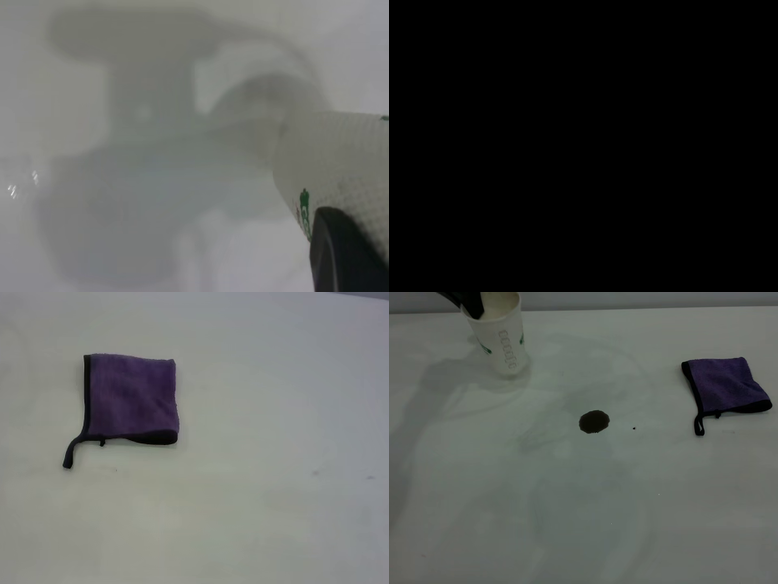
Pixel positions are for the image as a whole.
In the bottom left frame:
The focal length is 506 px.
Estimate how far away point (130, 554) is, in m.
0.506
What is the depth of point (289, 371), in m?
0.634
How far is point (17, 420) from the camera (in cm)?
58.2
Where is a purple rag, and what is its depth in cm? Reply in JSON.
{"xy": [130, 399], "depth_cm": 59.3}
